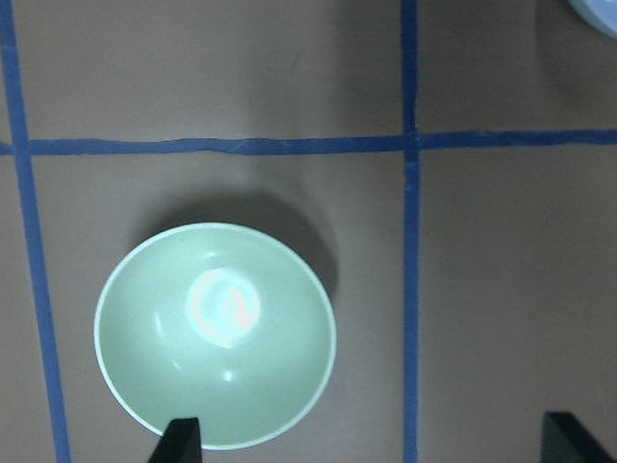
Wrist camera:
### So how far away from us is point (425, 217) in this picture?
Point (425, 217) sits about 36.4 cm away.

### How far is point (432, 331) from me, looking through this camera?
Around 38.1 cm.

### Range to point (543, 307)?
37.9 cm from the camera.

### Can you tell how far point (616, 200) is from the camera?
That's 36.4 cm.

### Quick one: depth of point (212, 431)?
About 34.4 cm from the camera.

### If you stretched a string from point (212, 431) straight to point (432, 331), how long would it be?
My estimate is 15.8 cm.

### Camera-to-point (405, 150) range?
Depth: 35.4 cm.

